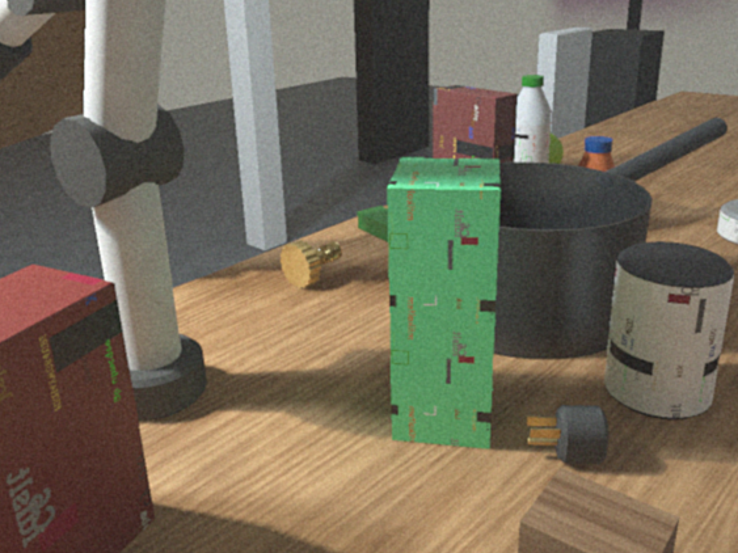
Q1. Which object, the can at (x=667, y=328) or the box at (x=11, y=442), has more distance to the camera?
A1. the can

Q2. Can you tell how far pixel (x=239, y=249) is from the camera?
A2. 270.2 cm

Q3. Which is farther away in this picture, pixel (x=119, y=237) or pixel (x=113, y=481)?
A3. pixel (x=119, y=237)

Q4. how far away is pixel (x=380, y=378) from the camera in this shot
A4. 56.6 cm

